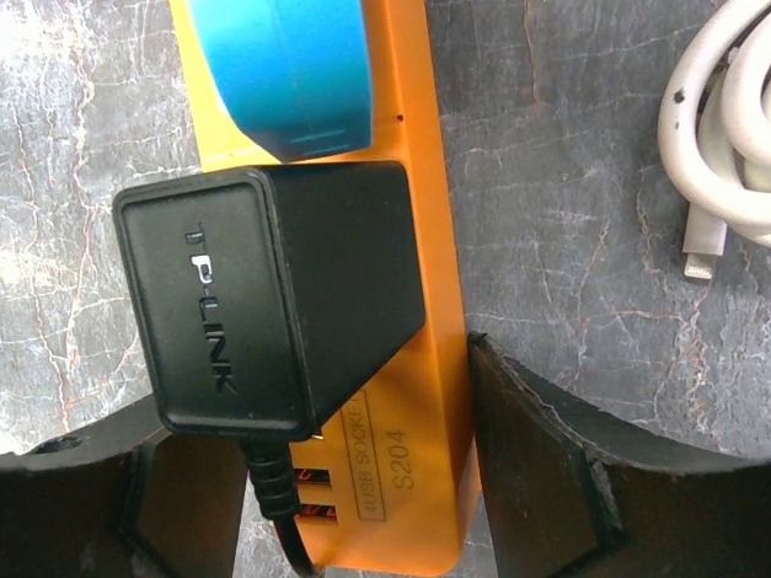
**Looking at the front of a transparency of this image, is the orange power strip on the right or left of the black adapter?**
Right.

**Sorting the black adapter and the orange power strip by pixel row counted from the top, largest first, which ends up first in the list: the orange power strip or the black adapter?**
The orange power strip.

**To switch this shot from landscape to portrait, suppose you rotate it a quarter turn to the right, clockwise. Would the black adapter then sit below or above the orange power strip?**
Above.

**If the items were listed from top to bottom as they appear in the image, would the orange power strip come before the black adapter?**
No.

